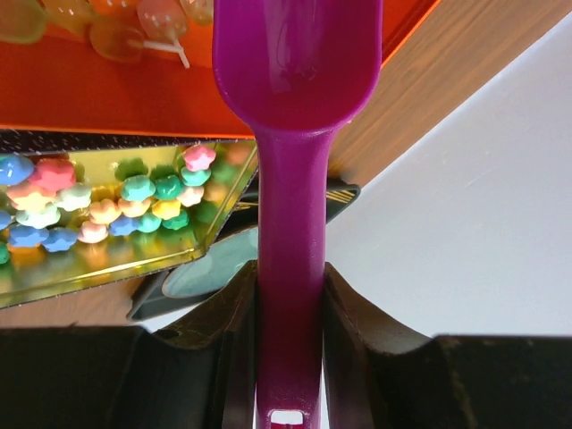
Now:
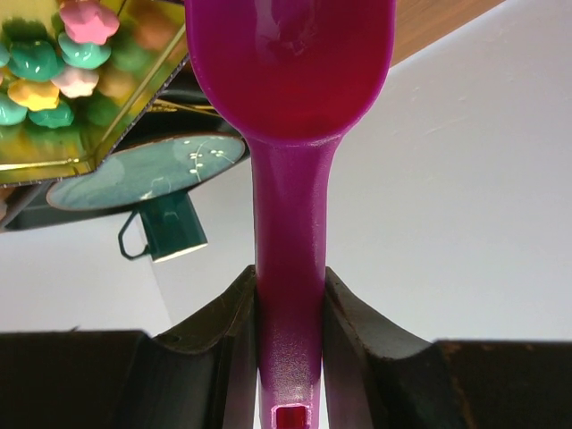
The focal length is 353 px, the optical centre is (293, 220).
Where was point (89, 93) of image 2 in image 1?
[199, 201]
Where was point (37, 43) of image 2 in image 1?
[168, 177]
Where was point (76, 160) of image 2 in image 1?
[192, 249]
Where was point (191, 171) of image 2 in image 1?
hidden
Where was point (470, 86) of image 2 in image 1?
[490, 137]
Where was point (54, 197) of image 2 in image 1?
[166, 287]
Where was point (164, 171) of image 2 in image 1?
[245, 256]
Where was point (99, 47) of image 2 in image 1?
[204, 171]
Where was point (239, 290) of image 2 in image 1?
on the gripper
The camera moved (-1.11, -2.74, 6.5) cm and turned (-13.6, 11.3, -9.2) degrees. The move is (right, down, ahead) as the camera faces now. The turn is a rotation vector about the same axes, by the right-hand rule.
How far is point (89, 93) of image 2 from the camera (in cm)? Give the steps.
In image 1: (199, 201)
Lens distortion: small
Without the rotation = (199, 201) rotated by (13.6, -11.3, 9.2) degrees = (124, 86)
Disparity in x = 124 - 89 = 35 px
Pixels from centre = 124 - 293 = -169 px
Depth = (focal length × move right - pixels from centre × move ahead) / disparity = (353 × (-1.11) - (-169) × 6.5) / 35 = (-391.83 - (-1098.5)) / 35 = 706.67 / 35 = 20.2 cm
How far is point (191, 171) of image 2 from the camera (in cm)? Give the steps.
In image 1: hidden, so can't triangulate
Estimated depth ≈ 46.7 cm
